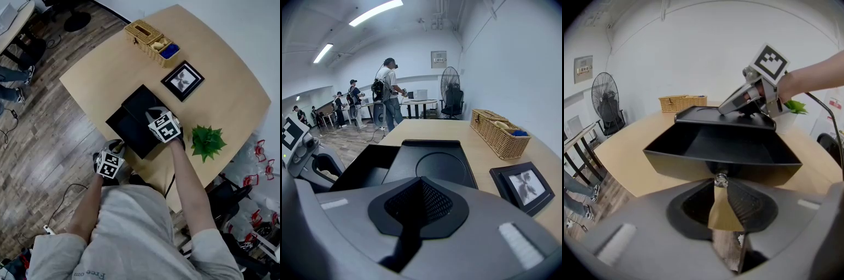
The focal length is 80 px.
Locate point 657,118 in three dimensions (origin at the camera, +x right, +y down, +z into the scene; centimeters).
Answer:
(-27.1, -12.2, 44.5)

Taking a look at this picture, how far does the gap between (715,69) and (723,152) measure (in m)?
0.933

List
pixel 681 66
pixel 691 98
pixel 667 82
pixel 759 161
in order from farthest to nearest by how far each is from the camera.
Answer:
pixel 667 82 > pixel 681 66 > pixel 691 98 > pixel 759 161

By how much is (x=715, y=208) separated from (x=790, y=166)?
5.41 inches

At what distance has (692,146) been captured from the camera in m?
0.209

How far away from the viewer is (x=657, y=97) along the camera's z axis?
3.592 ft

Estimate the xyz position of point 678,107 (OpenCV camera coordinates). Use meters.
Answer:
(-0.163, -0.202, 0.495)

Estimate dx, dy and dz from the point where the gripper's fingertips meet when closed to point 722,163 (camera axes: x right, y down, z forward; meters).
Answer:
(-0.001, -0.020, 0.002)

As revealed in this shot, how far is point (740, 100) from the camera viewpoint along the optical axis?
0.165 meters

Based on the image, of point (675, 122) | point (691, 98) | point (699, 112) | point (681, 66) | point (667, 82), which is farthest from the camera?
point (667, 82)

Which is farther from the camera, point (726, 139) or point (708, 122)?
point (726, 139)

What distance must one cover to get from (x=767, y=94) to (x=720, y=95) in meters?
0.840

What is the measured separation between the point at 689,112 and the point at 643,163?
0.578 feet

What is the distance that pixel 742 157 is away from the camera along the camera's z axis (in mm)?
166

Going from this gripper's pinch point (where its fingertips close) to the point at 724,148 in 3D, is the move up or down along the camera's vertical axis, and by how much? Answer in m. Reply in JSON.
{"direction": "up", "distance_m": 0.032}

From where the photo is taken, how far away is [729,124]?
0.553 feet

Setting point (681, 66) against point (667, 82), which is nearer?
point (681, 66)

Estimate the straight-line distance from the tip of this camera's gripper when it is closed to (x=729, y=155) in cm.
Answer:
7.6

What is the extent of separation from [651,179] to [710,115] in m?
0.194

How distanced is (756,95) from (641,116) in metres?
1.885

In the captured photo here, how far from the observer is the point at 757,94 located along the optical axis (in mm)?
140

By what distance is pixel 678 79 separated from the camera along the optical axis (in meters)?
0.875

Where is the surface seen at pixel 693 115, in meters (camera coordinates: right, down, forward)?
(-0.028, -0.063, 0.209)

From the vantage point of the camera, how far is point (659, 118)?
43.2cm

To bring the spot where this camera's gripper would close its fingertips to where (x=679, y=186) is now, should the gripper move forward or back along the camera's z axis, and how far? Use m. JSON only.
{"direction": "back", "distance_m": 0.025}

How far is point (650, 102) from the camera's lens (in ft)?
3.906

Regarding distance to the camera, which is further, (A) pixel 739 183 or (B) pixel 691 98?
(B) pixel 691 98
